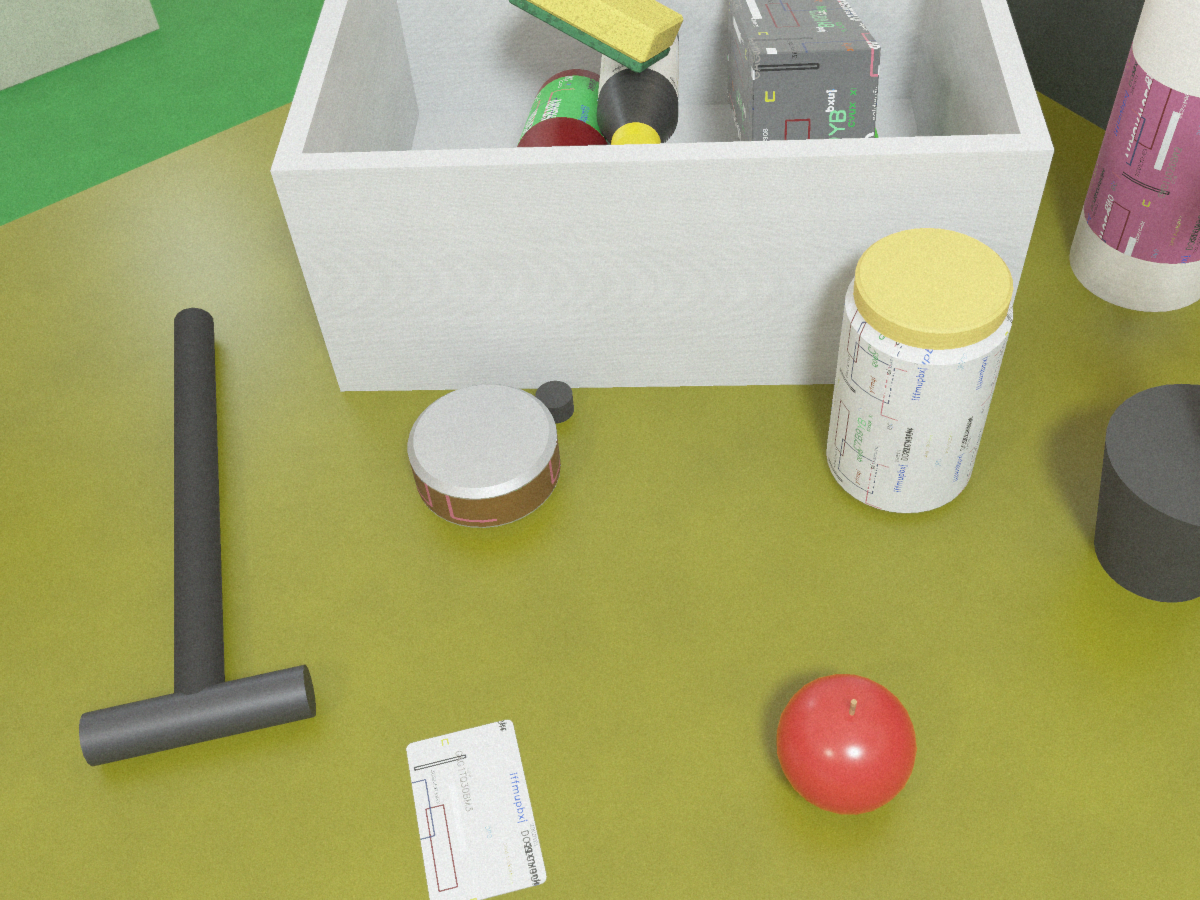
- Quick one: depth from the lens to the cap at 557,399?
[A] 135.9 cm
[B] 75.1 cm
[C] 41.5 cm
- B
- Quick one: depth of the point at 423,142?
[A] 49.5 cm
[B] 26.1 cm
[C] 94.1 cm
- C
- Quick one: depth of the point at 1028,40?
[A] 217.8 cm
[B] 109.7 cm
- B
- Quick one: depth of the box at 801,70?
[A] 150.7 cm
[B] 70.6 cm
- B
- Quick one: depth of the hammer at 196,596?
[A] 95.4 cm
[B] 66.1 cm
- B
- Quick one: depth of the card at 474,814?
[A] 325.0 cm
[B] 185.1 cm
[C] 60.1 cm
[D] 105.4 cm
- C
